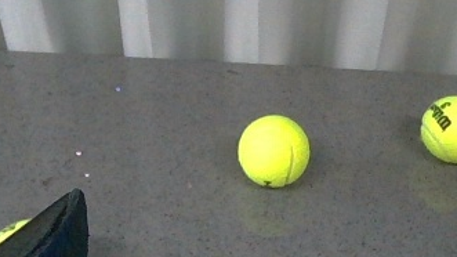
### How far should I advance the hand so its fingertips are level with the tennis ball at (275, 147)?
0.331 metres

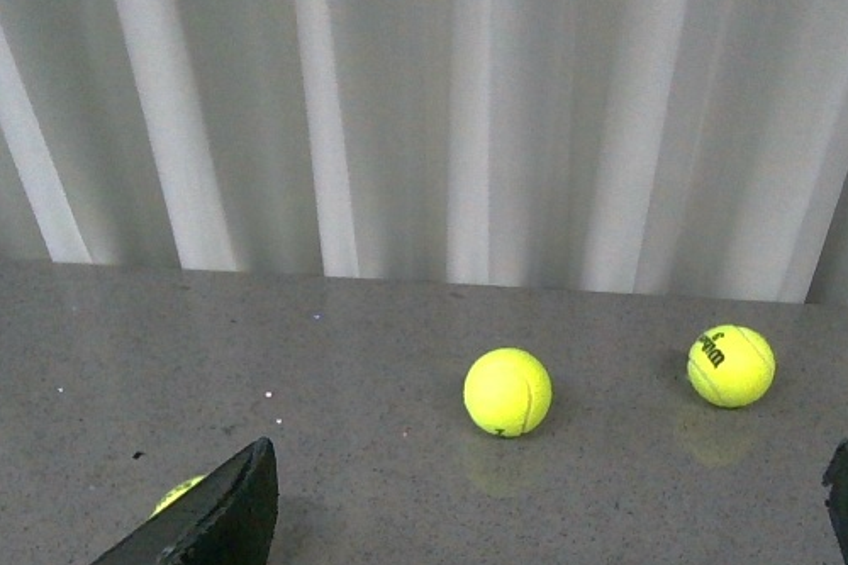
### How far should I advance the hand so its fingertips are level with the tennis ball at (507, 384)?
0.332 metres

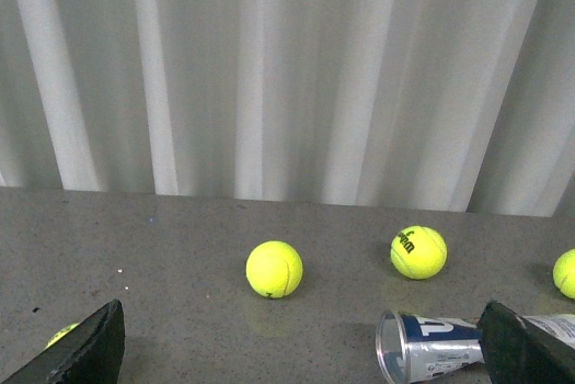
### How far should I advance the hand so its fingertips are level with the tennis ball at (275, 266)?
0.333 metres

